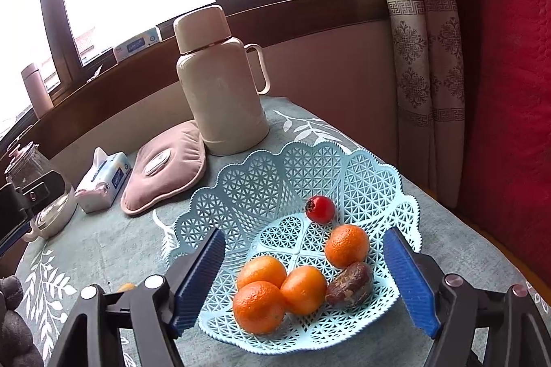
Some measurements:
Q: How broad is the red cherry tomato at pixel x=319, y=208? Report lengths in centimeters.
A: Approximately 3.0 cm.
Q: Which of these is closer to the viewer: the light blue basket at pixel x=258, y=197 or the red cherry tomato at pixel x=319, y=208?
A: The red cherry tomato.
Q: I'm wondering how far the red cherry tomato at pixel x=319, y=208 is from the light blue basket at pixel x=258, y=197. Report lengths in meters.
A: Approximately 0.077 m.
